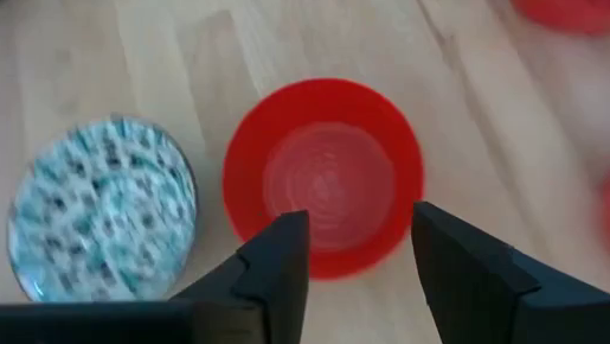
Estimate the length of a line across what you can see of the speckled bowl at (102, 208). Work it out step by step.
Actual size: about 11.2 cm
Edges: (12, 209), (197, 209)
Size in pixels = 197 - 12 = 185 px
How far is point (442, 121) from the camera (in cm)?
27.3
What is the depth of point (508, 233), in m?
0.250
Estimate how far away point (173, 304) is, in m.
0.036
